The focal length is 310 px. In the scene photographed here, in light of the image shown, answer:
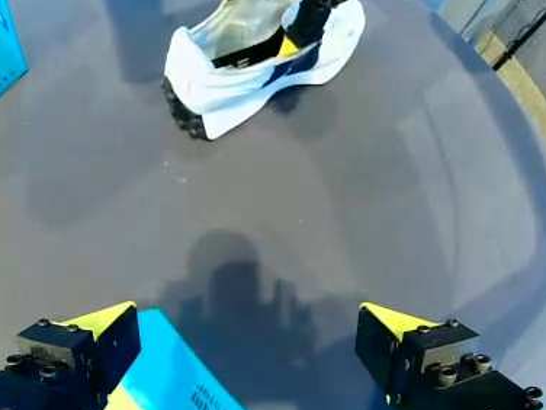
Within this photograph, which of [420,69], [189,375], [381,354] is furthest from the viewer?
[420,69]

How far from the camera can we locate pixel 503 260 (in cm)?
33.1

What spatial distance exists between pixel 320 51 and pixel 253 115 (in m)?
0.109

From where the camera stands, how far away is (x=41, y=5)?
367 mm

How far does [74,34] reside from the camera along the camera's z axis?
1.154 feet

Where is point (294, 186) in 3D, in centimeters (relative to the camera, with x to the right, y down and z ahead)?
(2.2, -1.9, 32.5)

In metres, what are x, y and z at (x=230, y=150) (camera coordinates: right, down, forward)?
(-0.046, -0.059, 0.328)

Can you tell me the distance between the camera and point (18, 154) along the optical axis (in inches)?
11.77

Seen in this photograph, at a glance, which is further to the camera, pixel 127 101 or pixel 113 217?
pixel 127 101

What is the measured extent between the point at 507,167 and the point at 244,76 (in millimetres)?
405

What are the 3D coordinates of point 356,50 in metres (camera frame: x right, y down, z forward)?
(0.121, -0.216, 0.384)

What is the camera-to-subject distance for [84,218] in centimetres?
29.2

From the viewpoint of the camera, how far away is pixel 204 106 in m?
0.280

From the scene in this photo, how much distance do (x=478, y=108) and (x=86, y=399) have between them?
1.761ft

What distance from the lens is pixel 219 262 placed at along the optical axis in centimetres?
29.8

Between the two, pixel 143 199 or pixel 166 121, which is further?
pixel 166 121

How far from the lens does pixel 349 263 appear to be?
311 mm

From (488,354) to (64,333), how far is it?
449mm

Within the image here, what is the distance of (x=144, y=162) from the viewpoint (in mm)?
315

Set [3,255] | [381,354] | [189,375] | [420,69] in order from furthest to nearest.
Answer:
[420,69] > [3,255] > [189,375] > [381,354]

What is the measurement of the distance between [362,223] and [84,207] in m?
0.306

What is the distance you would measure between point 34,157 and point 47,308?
0.190 m
